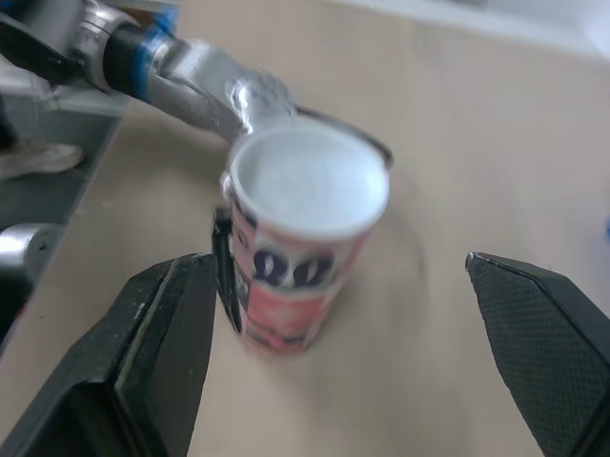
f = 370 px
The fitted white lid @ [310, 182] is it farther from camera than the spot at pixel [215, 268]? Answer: yes
